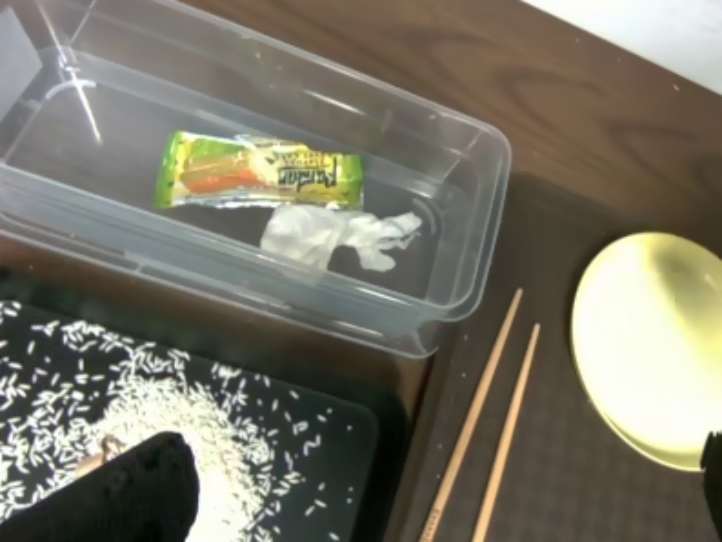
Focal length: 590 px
Prompt: what depth is the point at (410, 355) at
Use cm.
Response: 40.8 centimeters

Prompt: Which is the far one, the point at (559, 268) or the point at (35, 399)?
Response: the point at (559, 268)

Prompt: How much distance separates the camera from the point at (688, 517), in cm?
Response: 40.4 centimeters

Prompt: From where the camera is, is the point at (659, 131) the more distant one compared to the point at (57, 77)?
Response: yes

Prompt: How far away does the point at (184, 130) sit from the point where this was shot, in cm?
Response: 43.7 centimeters

Prompt: Length of the straight line joining the point at (184, 130) and the point at (688, 517), in cm?
Response: 45.8 centimeters

Prompt: Could you work out the distance between the point at (659, 131) and the point at (35, 399), in cm?
Response: 53.3 centimeters

